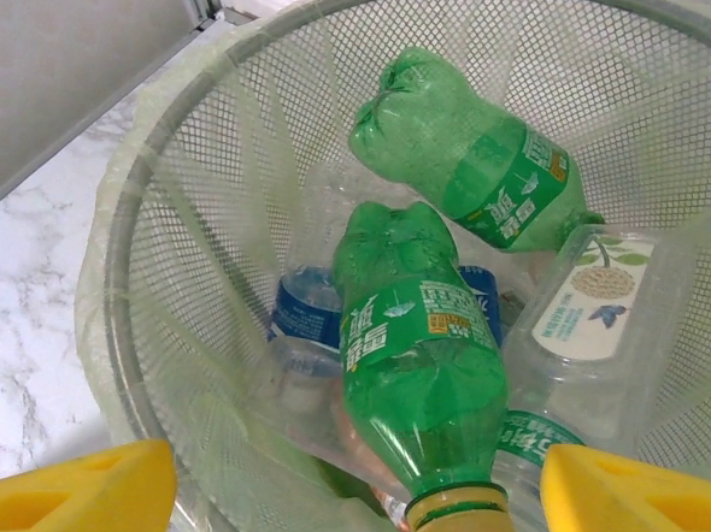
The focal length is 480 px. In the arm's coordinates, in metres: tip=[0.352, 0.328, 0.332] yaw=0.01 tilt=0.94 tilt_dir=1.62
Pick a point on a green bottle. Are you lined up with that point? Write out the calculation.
Green bottle: at (422, 377)
Where the gripper would land if it went straight down: (379, 526)
Gap right in the picture: about 0.018 m
Gap up in the picture: about 0.035 m
Picture right, in the arm's axes = (cos(yaw), sin(yaw)) = (cos(0.01), sin(0.01)) = (1.000, 0.010)
Picture up, in the arm's axes = (-sin(yaw), cos(yaw)) = (-0.010, 1.000)
Move = gap right * picture right + gap up * picture up = 0.018 * (1.000, 0.010) + 0.035 * (-0.010, 1.000) = (0.018, 0.035) m
Goal = tip + move = (0.352, 0.328) + (0.018, 0.035) = (0.370, 0.363) m
Length of the move = sqrt(0.018^2 + 0.035^2) = 0.039 m
Lined up (within 0.02 m)? 0.039 >= 0.02, so no
